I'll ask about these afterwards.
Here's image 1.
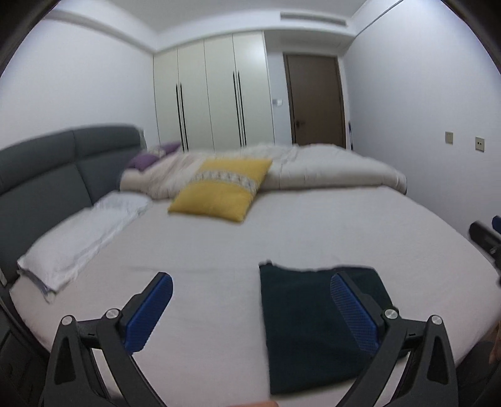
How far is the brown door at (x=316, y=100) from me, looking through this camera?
about 2432 mm
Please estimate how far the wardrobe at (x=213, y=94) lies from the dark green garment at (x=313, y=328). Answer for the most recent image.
about 2637 mm
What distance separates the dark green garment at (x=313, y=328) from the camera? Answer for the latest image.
about 254 mm
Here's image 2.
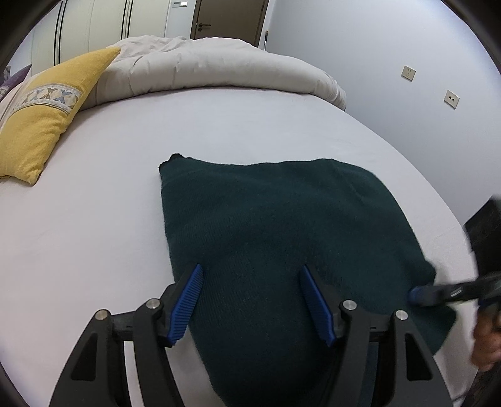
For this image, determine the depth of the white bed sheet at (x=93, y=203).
about 168 mm
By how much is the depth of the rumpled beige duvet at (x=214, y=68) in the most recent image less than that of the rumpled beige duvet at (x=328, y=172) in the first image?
497 mm
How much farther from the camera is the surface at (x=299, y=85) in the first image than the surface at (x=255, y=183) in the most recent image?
2164 mm
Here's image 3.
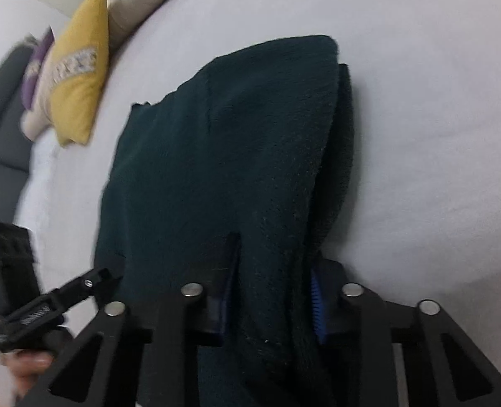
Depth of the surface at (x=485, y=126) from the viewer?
about 72 mm
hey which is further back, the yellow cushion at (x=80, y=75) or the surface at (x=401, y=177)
the yellow cushion at (x=80, y=75)
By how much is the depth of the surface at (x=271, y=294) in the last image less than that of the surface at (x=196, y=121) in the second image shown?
222 mm
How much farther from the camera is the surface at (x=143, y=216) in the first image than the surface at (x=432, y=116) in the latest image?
792 mm
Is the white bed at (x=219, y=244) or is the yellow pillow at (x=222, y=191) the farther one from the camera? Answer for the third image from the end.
the yellow pillow
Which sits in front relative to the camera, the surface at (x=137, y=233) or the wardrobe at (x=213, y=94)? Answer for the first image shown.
the surface at (x=137, y=233)
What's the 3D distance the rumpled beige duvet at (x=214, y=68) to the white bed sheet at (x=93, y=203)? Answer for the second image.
about 486 mm
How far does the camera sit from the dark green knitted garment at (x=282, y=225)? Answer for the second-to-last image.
about 139 mm
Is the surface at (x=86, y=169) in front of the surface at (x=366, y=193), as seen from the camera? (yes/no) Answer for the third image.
no
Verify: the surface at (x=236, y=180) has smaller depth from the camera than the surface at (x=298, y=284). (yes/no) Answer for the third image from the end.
no
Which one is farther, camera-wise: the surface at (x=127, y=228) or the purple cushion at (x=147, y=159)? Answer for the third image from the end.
the purple cushion at (x=147, y=159)
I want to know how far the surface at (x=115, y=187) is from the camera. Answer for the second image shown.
about 189 mm
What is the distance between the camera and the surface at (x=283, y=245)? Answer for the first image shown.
about 546 mm
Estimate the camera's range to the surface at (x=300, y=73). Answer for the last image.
about 113 mm
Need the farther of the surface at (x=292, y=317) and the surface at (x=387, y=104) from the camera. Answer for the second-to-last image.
the surface at (x=387, y=104)
